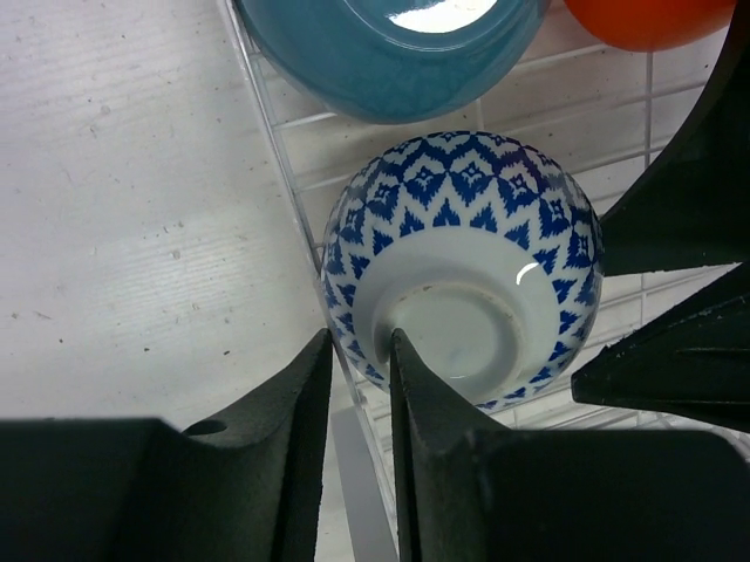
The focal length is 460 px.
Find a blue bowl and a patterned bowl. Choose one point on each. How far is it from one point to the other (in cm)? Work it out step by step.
Blue bowl: pixel (383, 61), depth ≈ 13.6 cm
Patterned bowl: pixel (464, 239), depth ≈ 13.7 cm
Difference across the image ≈ 5.8 cm
Depth difference = 13.7 − 13.6 = 0.1 cm
Total distance = √(difference across the image² + depth difference²) = √(5.8² + 0.1²) = 5.8 cm
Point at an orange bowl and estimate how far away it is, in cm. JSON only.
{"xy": [641, 26], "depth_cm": 16.8}
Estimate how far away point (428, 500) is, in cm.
5.3
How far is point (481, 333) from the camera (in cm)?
14.4
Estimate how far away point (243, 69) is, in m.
0.206
